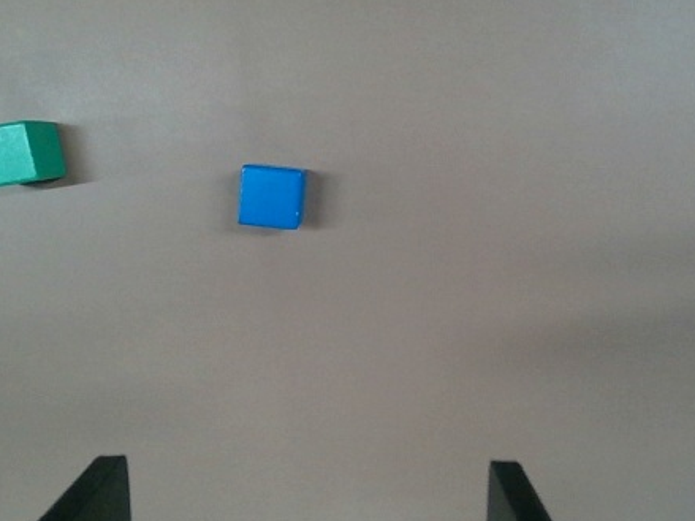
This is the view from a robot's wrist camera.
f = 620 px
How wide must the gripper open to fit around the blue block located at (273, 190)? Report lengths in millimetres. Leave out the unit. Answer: 54
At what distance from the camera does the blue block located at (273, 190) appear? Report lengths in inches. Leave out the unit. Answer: 20
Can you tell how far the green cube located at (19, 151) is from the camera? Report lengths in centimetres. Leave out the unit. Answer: 50
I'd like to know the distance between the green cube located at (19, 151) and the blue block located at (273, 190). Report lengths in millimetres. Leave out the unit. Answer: 211
